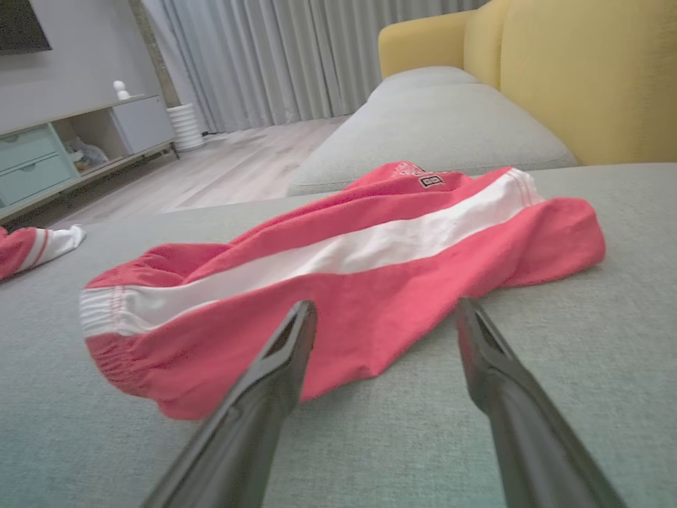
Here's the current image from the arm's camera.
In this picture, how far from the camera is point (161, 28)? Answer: 3.63 meters.
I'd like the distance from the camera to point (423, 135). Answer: 0.71 meters.
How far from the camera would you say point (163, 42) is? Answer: 3.62 meters.
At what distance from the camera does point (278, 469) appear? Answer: 0.16 meters.
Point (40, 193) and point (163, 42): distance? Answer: 2.31 meters.
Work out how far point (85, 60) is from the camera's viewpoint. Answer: 2.82 meters.
